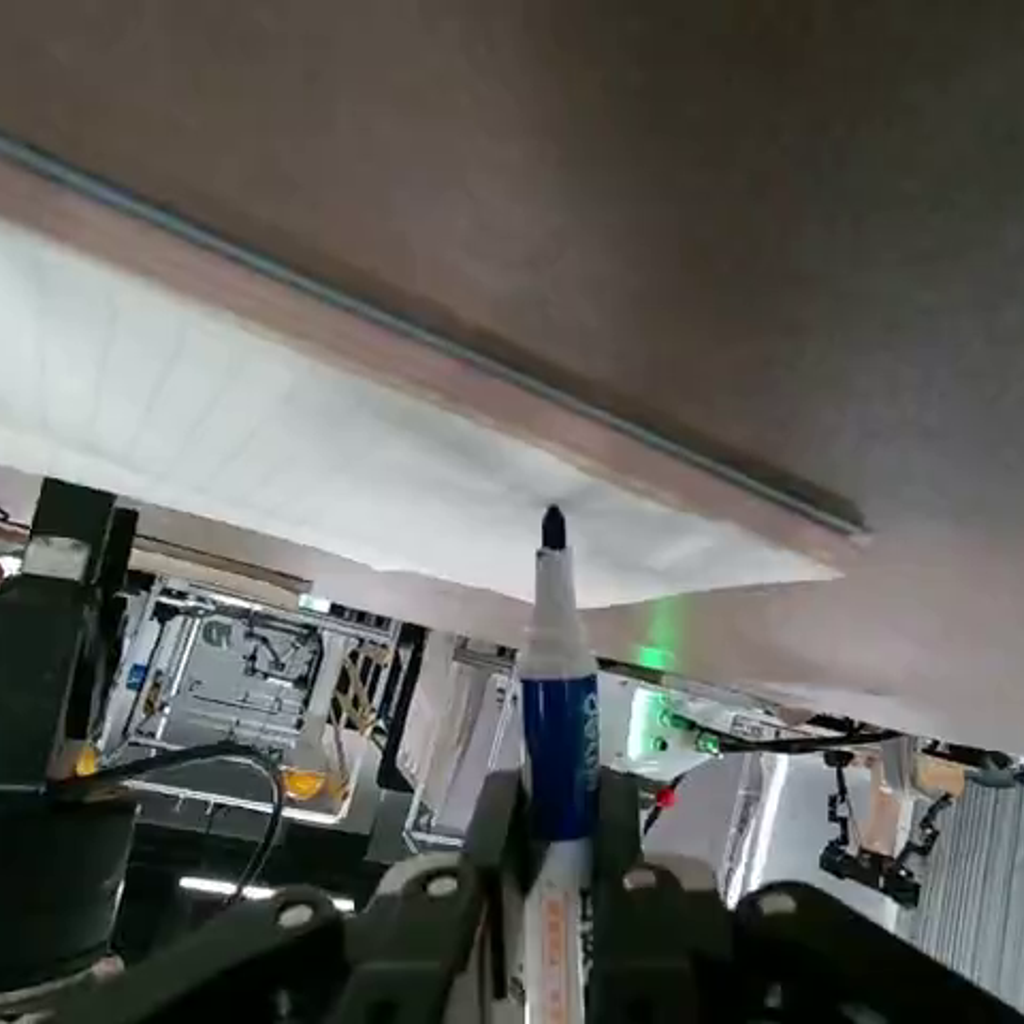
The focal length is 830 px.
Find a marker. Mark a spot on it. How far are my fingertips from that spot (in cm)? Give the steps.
Where the fingertips would meet: at (567, 805), depth ≈ 15.6 cm
Marker: at (555, 666), depth ≈ 14.1 cm
Forward = object depth - fingertip depth = 14.1 - 15.6 = -1.5 cm
Right of the fingertips ≈ -0.1 cm
Down from the fingertips ≈ -2.9 cm
Distance = √(forward² + right² + down²) = √((-1.5)² + (-0.1)² + (-2.9)²) = 3.3 cm
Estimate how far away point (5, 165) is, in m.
0.084
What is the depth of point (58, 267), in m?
0.096
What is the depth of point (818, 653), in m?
0.344
